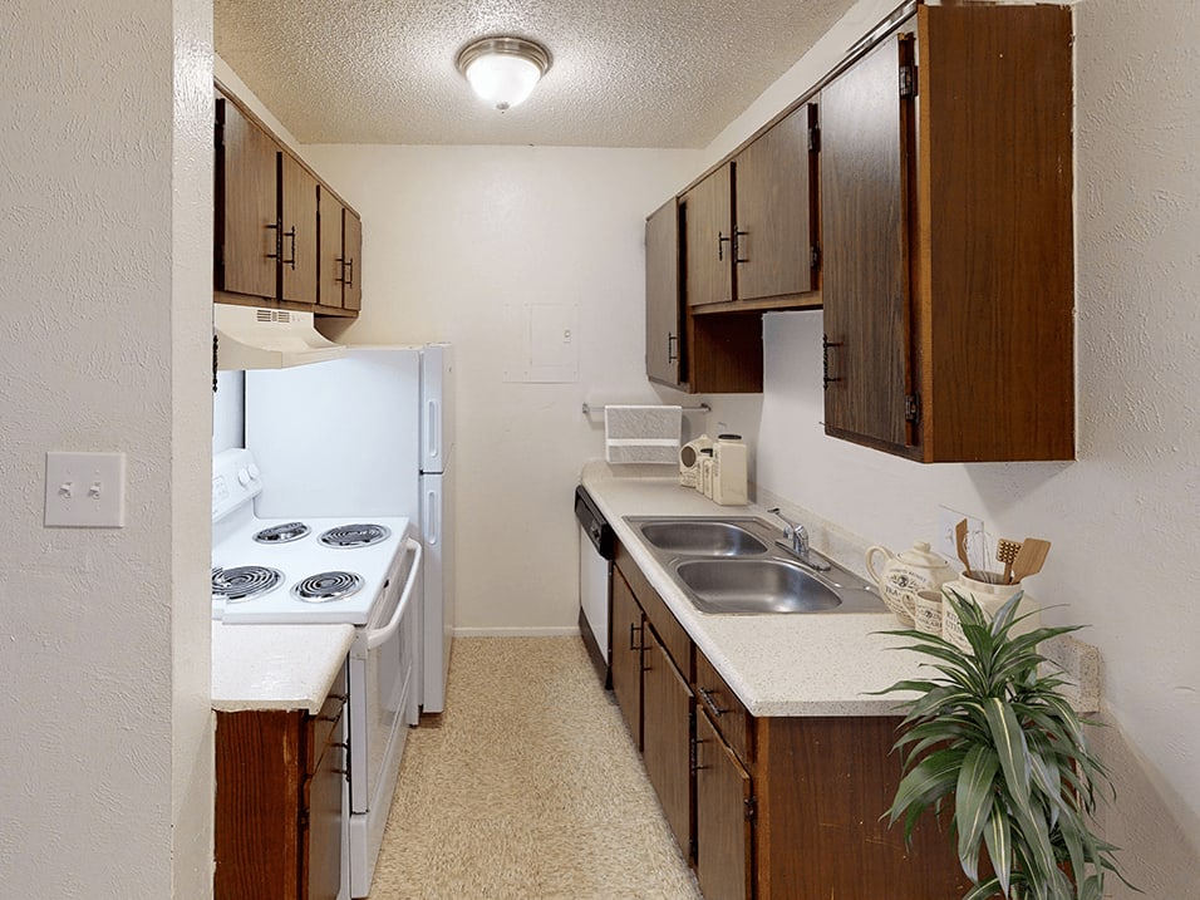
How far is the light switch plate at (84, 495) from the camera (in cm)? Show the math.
Opposite edges: (44, 490), (125, 490)
True span ≈ 13.0 cm
Span in pixels = 125 - 44 = 81 px
Focal length ≈ 800 px
Depth = focal length * true span / span in pixels = 800 * 13.0 / 81 = 128.4 cm
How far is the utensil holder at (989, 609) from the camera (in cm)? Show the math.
Opposite edges: (941, 613), (1041, 613)
True span ≈ 19.3 cm
Span in pixels = 1041 - 941 = 100 px
Depth = focal length * true span / span in pixels = 800 * 19.3 / 100 = 154.4 cm
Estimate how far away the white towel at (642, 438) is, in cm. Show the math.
Opposite edges: (604, 436), (682, 436)
True span ≈ 38.3 cm
Span in pixels = 682 - 604 = 78 px
Depth = focal length * true span / span in pixels = 800 * 38.3 / 78 = 392.8 cm
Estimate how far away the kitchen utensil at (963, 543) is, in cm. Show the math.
Opposite edges: (963, 518), (967, 576)
True span ≈ 12.1 cm
Span in pixels = sqrt((967 - 963)^2 + (576 - 518)^2) = 58 px
Depth = focal length * true span / span in pixels = 800 * 12.1 / 58 = 166.9 cm
